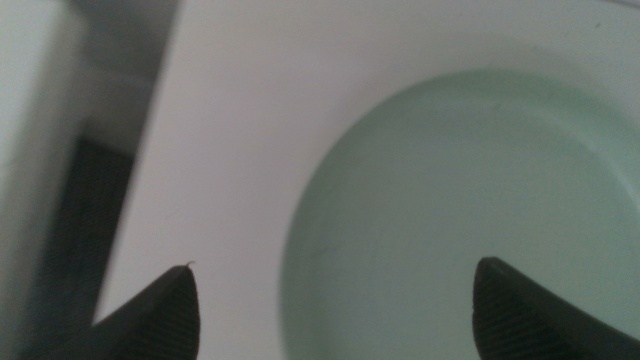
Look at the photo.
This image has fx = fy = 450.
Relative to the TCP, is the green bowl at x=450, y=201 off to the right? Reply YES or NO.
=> YES
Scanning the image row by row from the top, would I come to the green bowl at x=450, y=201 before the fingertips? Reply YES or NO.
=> YES
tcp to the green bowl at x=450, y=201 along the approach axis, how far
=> ~101 mm
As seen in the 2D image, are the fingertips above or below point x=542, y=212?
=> below
